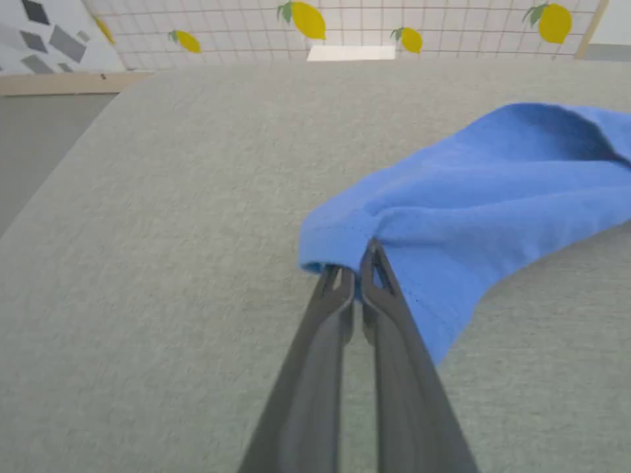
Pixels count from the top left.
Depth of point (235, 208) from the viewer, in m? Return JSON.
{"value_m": 0.24}
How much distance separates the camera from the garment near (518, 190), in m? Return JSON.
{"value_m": 0.16}
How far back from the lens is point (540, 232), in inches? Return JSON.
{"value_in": 6}
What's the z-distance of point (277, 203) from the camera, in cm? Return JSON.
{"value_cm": 24}
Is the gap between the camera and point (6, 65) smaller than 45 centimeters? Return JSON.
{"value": false}
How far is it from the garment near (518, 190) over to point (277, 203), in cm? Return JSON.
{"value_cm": 16}
